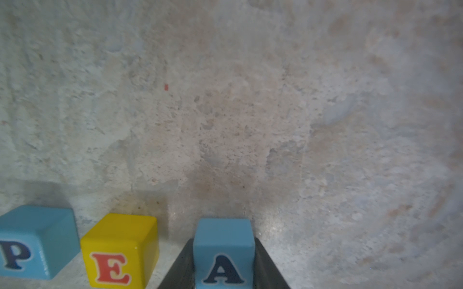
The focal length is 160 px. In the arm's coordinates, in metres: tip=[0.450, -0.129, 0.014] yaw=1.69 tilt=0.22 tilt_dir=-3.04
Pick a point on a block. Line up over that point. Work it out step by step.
Block: pixel (221, 252)
Spot straight below the gripper: (225, 243)
Offset right in the picture ≈ -0.002 m
Offset up in the picture ≈ 0.012 m (measured in the arm's xy plane; from this camera angle, the point appears below the landing spot)
Picture right, in the arm's axes = (cos(yaw), sin(yaw)) = (cos(1.69), sin(1.69)) = (-0.119, 0.993)
Picture up, in the arm's axes = (-sin(yaw), cos(yaw)) = (-0.993, -0.119)
Move = offset right × picture right + offset up × picture up = -0.002 × (-0.119, 0.993) + 0.012 × (-0.993, -0.119) = (-0.012, -0.003) m
Goal = tip + move = (0.450, -0.129) + (-0.012, -0.003) = (0.438, -0.132) m
Length of the move = √((-0.012)² + (-0.003)²) = 0.012 m
Lined up already (within 0.02 m)? 0.012 < 0.02, so yes
